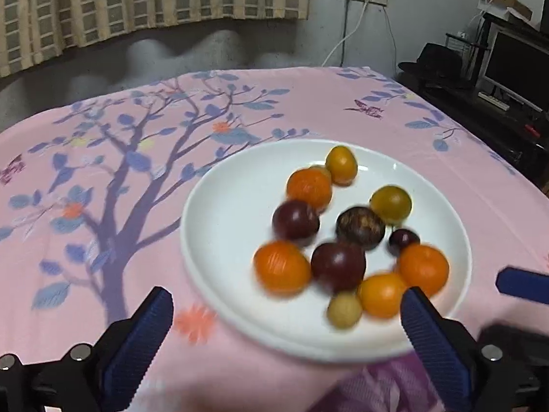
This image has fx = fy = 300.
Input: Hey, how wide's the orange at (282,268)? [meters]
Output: Approximately 0.04 meters
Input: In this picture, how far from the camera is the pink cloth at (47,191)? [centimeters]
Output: Approximately 29 centimeters
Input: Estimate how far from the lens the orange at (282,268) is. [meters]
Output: Approximately 0.20 meters
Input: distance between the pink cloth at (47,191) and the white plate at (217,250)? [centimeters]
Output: Approximately 25 centimeters
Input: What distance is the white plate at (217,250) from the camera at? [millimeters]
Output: Approximately 245 millimeters
